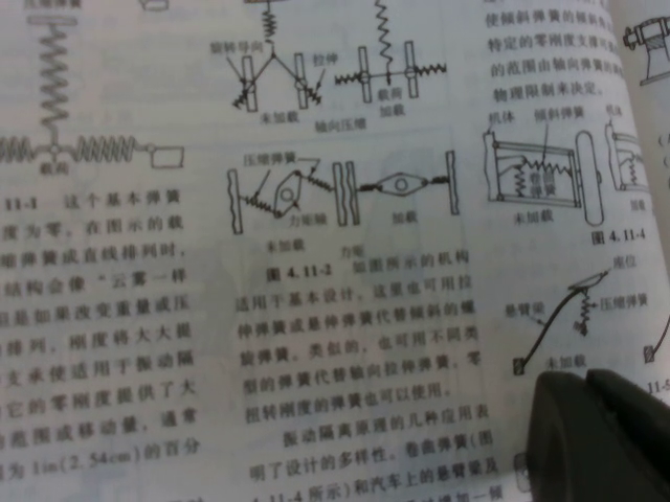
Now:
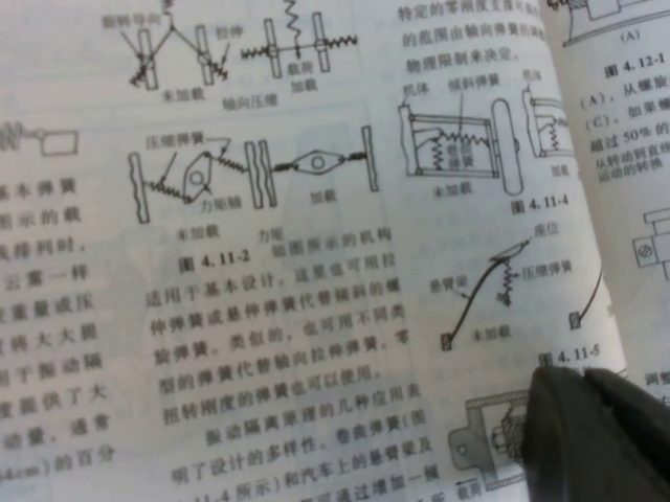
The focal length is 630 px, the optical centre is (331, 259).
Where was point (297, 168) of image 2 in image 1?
[381, 189]
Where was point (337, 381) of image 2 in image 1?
[408, 395]
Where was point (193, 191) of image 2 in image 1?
[283, 207]
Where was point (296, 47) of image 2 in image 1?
[387, 74]
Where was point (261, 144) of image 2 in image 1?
[348, 165]
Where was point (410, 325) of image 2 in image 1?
[483, 347]
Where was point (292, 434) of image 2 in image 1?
[364, 443]
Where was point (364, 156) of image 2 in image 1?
[447, 180]
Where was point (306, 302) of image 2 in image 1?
[382, 318]
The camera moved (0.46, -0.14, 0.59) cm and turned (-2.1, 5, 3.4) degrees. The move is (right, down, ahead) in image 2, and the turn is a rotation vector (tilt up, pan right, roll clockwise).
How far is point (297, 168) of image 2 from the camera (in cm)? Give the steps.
Same point in image 1: (381, 189)
Lens distortion: small
With the camera's turn undone = (381, 189) rotated by (2.1, -5, -3.4) degrees = (321, 165)
Disparity in x = 321 − 297 = 24 px
Pixels from centre = 321 − 331 = -10 px
Depth = (focal length × move right − pixels from centre × move ahead) ÷ disparity = (630 × 0.46 − (-10) × 0.59) ÷ 24 = (289.8 − (-5.9)) ÷ 24 = 295.7 ÷ 24 = 12.3 cm
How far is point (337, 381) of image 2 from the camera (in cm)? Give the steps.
Same point in image 1: (408, 395)
Lens distortion: small
With the camera's turn undone = (408, 395) rotated by (2.1, -5, -3.4) degrees = (359, 367)
Disparity in x = 359 − 337 = 22 px
Pixels from centre = 359 − 331 = 28 px
Depth = (focal length × move right − pixels from centre × move ahead) ÷ disparity = (630 × 0.46 − 28 × 0.59) ÷ 22 = (289.8 − 16.52) ÷ 22 = 273.28 ÷ 22 = 12.4 cm
